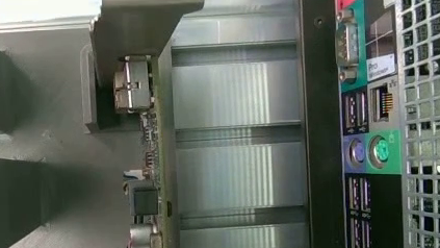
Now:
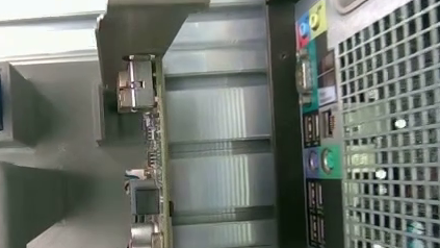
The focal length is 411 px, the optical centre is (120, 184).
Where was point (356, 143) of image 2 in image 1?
[426, 127]
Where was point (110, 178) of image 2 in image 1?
[106, 172]
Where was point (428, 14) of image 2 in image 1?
out of view
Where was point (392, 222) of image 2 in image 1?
out of view
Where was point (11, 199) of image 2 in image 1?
out of view
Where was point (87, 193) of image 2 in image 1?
[77, 190]
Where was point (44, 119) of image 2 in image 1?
[24, 100]
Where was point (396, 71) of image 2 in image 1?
out of view
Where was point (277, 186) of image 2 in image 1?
[309, 182]
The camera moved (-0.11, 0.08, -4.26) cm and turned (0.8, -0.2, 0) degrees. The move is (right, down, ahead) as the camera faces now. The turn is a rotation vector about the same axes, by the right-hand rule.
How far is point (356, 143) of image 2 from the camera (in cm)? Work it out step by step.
Same point in image 1: (426, 127)
Lens distortion: small
With the camera's turn undone = (426, 127) rotated by (-0.8, 0.2, 0) degrees = (428, 133)
Disparity in x = 428 − 356 = 72 px
Pixels from centre = 428 − 120 = 308 px
Depth = (focal length × move right − pixels from centre × move ahead) ÷ disparity = (411 × (-0.11) − 308 × (-4.26)) ÷ 72 = (-45.21 − (-1312.08)) ÷ 72 = 1266.87 ÷ 72 = 17.6 cm
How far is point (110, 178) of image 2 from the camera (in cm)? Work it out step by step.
Same point in image 1: (106, 172)
Lens distortion: small
With the camera's turn undone = (106, 172) rotated by (-0.8, 0.2, 0) degrees = (107, 178)
Disparity in x = 107 − 110 = -3 px, too small to triangulate
Depth ≈ 24.0 cm
